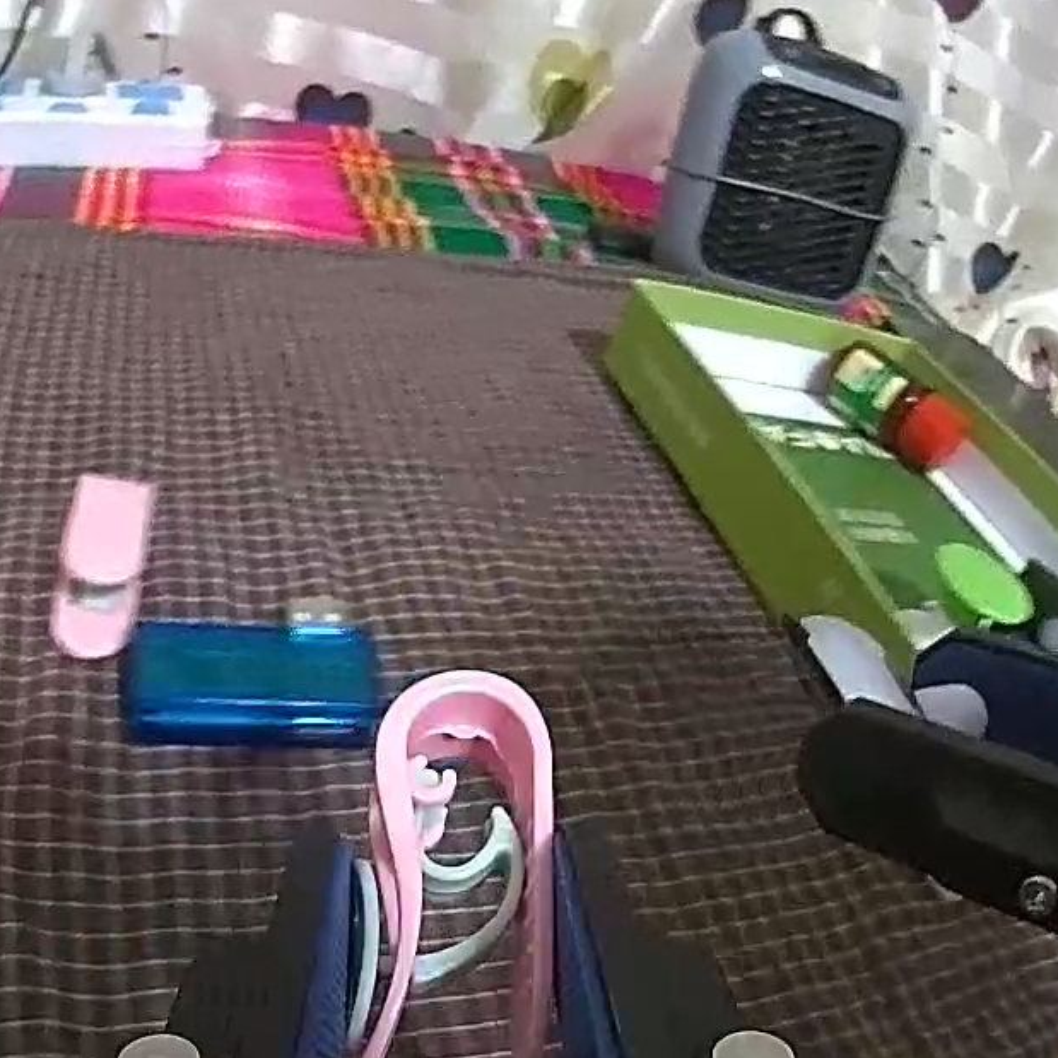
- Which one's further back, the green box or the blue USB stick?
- the green box
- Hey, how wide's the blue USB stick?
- 2.6cm
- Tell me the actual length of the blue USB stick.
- 5.3cm
